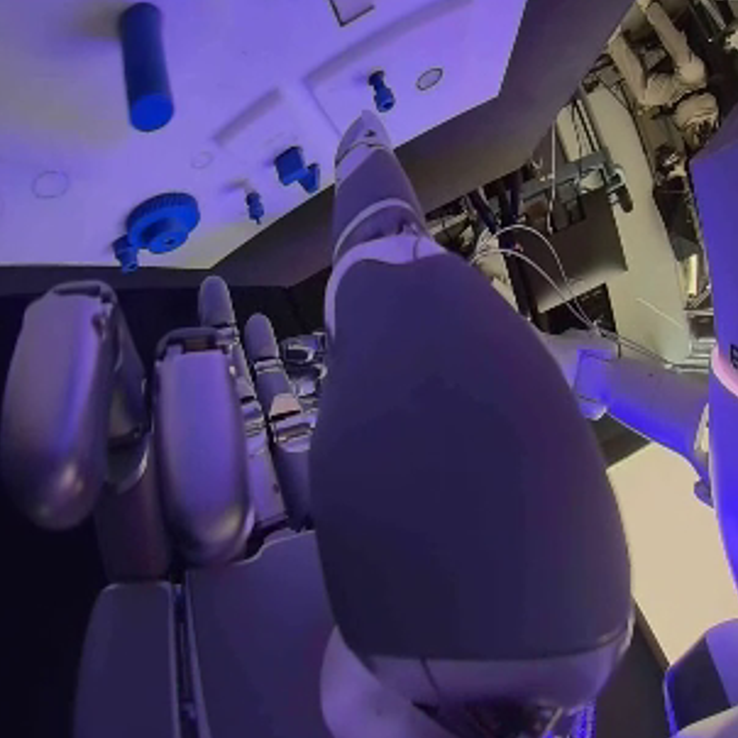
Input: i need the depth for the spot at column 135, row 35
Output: Around 7.1 cm
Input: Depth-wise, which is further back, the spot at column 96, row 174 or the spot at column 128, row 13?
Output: The spot at column 96, row 174
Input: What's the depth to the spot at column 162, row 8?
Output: Around 8.1 cm
